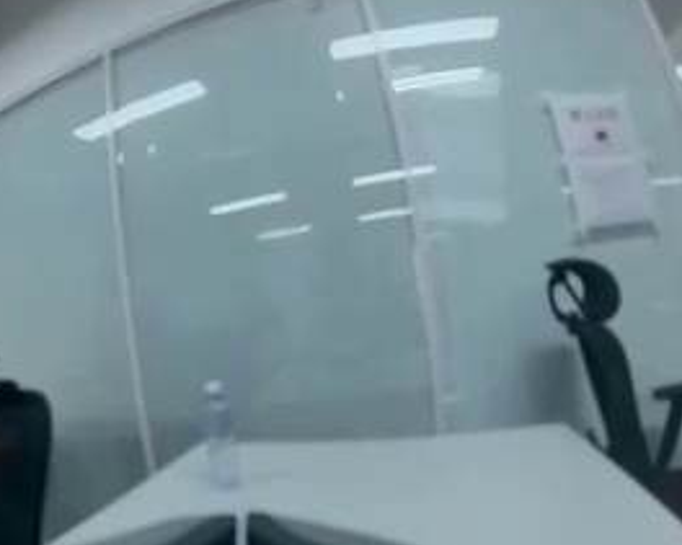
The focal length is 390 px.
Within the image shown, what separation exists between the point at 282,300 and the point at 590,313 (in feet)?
2.891

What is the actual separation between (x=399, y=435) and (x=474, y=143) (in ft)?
3.189

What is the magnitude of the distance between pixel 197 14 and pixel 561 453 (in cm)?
188.6

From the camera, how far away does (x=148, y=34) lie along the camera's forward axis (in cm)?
142.5

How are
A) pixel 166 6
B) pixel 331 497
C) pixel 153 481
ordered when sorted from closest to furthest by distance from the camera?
pixel 331 497, pixel 153 481, pixel 166 6

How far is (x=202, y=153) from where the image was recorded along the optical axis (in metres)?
1.357

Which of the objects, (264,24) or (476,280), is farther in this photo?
(264,24)

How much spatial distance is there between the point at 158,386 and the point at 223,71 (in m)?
1.237

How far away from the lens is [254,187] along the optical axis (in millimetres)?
1327

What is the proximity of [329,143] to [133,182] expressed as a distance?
2.525 feet

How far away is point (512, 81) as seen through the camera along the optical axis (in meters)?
1.289

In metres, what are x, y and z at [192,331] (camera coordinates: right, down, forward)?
(-0.526, 0.208, 1.300)

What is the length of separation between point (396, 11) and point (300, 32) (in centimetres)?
35.3

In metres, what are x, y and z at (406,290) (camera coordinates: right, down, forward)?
(0.209, 0.055, 1.256)

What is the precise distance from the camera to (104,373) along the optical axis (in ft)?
4.319

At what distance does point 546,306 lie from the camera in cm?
122.1

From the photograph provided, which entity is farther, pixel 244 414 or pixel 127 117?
pixel 127 117

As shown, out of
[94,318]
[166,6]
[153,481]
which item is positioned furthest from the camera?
[166,6]

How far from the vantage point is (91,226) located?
1376mm

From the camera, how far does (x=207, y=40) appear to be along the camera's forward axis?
4.591ft

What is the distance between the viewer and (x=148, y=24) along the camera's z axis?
4.687 feet

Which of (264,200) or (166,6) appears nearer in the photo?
(264,200)

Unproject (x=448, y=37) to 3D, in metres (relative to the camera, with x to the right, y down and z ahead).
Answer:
(0.402, -0.823, 1.321)
